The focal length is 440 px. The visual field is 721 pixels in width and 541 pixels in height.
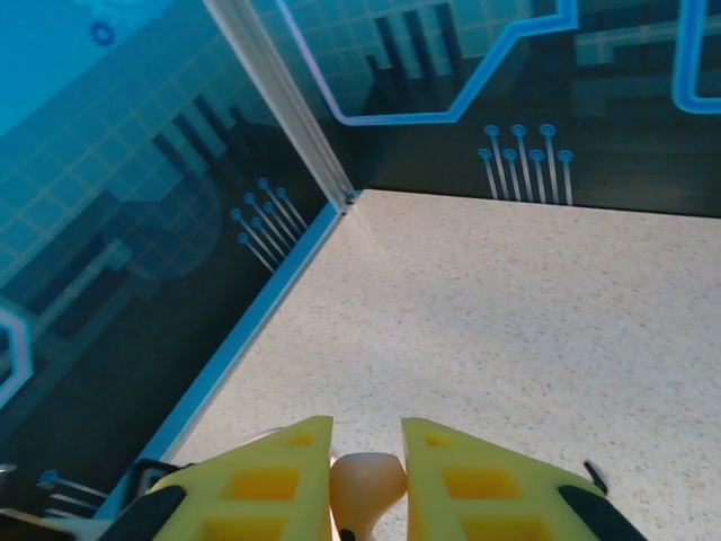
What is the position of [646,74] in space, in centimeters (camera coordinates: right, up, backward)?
(28.8, 20.3, -44.2)

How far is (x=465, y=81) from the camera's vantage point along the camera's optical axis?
1.832 feet

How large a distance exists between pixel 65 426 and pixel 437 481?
686 mm

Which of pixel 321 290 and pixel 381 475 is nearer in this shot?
pixel 381 475

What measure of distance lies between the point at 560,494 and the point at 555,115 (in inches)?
21.97

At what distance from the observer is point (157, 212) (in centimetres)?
63.0

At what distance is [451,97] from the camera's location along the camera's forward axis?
1.930 ft

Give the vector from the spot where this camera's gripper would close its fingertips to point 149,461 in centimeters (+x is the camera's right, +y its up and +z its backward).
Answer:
(-10.4, -5.5, -11.8)

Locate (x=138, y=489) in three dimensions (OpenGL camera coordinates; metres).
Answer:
(-0.102, -0.098, -0.199)

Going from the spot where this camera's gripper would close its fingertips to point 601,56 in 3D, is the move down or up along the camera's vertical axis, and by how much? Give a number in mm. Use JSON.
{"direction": "up", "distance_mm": 260}

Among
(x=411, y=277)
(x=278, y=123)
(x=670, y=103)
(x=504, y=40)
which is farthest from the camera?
(x=278, y=123)

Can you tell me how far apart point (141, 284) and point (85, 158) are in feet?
0.601

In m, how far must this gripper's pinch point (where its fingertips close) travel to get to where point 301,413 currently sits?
0.522

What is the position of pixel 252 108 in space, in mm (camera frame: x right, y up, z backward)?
(-178, 271, -718)

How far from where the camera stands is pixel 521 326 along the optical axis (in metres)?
0.535

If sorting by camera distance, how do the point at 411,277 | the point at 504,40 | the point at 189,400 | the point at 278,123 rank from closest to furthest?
the point at 504,40 < the point at 411,277 < the point at 189,400 < the point at 278,123

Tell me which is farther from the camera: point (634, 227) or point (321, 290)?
point (321, 290)

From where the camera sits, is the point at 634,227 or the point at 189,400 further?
the point at 189,400

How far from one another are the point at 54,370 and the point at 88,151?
0.284m

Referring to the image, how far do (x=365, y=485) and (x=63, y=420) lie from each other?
2.150 ft

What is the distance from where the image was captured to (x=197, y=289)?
27.59 inches

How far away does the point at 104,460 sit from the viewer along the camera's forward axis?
635 mm

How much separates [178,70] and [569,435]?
2.199ft

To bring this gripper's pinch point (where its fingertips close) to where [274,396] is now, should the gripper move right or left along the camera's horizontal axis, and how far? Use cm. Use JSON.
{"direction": "left", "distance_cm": 12.6}

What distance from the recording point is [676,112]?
1.485 feet

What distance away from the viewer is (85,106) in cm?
53.7

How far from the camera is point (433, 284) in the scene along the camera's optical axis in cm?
63.1
